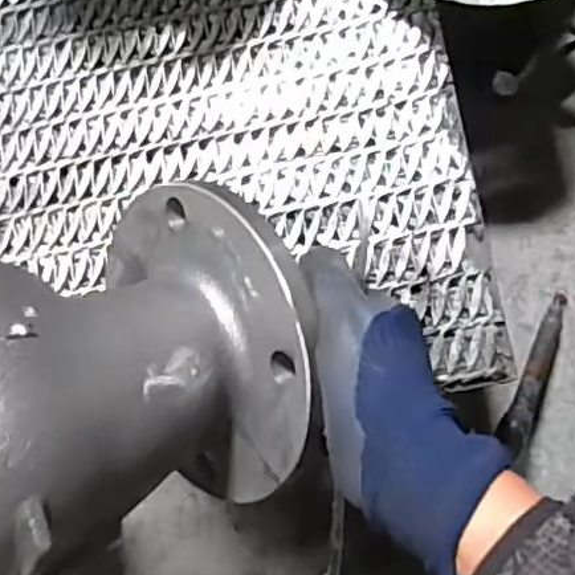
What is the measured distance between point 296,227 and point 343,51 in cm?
12.5

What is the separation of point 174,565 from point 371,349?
0.44 meters

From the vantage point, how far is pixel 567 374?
26.23 inches

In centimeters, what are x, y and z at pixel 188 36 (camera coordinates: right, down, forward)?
(-6.8, -17.3, 50.8)

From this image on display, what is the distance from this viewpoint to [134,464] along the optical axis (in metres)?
0.32

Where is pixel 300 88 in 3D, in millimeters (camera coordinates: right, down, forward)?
(8, -135, 499)

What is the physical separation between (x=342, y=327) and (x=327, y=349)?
12 mm

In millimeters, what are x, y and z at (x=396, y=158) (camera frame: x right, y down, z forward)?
(72, -85, 487)

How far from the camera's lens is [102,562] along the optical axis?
0.68 metres

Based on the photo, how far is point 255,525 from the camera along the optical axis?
66.9cm

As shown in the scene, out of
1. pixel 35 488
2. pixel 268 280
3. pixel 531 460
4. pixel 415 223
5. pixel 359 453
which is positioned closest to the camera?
pixel 35 488

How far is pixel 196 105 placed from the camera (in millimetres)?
504

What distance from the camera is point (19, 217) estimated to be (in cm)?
50.5

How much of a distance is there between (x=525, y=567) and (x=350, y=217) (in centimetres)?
26.7

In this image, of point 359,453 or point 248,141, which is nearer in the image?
point 359,453

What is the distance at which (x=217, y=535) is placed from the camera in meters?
0.67

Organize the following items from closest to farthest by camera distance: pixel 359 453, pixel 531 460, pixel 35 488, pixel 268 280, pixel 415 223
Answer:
pixel 35 488, pixel 359 453, pixel 268 280, pixel 415 223, pixel 531 460

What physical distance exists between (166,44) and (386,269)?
21.6 cm

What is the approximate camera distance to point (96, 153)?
0.51 meters

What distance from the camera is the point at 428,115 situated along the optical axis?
48.6 centimetres

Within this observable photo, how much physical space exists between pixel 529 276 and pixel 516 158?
10.8cm

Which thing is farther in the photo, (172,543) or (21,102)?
(172,543)

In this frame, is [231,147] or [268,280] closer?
[268,280]
